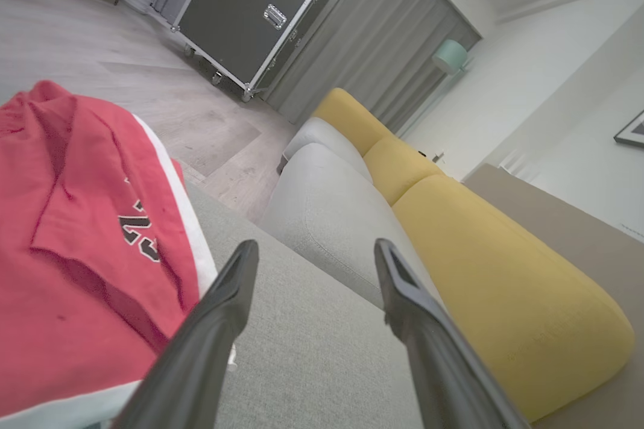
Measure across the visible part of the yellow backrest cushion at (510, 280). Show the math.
True size ≈ 106.6 cm
Edges: (433, 176), (592, 389)
Apparent size = √((592 − 433)² + (389 − 176)²) = 266 px
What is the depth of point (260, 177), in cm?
159.0
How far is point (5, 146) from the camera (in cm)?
14.0
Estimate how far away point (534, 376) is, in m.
0.719
